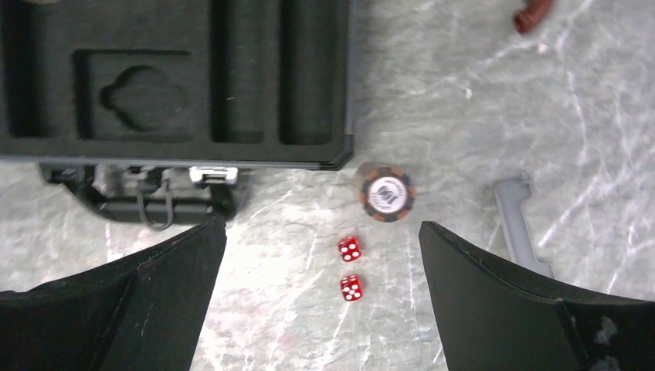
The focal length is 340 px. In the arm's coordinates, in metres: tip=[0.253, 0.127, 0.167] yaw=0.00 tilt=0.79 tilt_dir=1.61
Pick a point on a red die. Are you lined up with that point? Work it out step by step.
Red die: pixel (348, 245)
Spot straight below the gripper: (336, 189)
Error right in the picture ≈ 0.012 m
Error up in the picture ≈ -0.049 m
Picture right, in the arm's axes = (cos(yaw), sin(yaw)) = (cos(0.00), sin(0.00)) = (1.000, 0.000)
Picture up, in the arm's axes = (-sin(yaw), cos(yaw)) = (0.000, 1.000)
Move = error right × picture right + error up × picture up = 0.012 × (1.000, 0.000) + (-0.049) × (0.000, 1.000) = (0.012, -0.049) m
New position = tip + move = (0.253, 0.127) + (0.012, -0.049) = (0.265, 0.078) m
Length of the move = √(0.012² + (-0.049)²) = 0.050 m
Lined up (within 0.02 m)? 0.050 ≥ 0.02, so no
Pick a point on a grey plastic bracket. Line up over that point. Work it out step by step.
Grey plastic bracket: pixel (512, 191)
Spot straight below the gripper: (336, 189)
Error right in the picture ≈ 0.160 m
Error up in the picture ≈ -0.001 m
Picture right, in the arm's axes = (cos(yaw), sin(yaw)) = (cos(0.00), sin(0.00)) = (1.000, 0.000)
Picture up, in the arm's axes = (-sin(yaw), cos(yaw)) = (0.000, 1.000)
Move = error right × picture right + error up × picture up = 0.160 × (1.000, 0.000) + (-0.001) × (0.000, 1.000) = (0.160, -0.001) m
New position = tip + move = (0.253, 0.127) + (0.160, -0.001) = (0.413, 0.126) m
Length of the move = √(0.160² + (-0.001)²) = 0.160 m
Lined up already (within 0.02 m)? 0.160 ≥ 0.02, so no
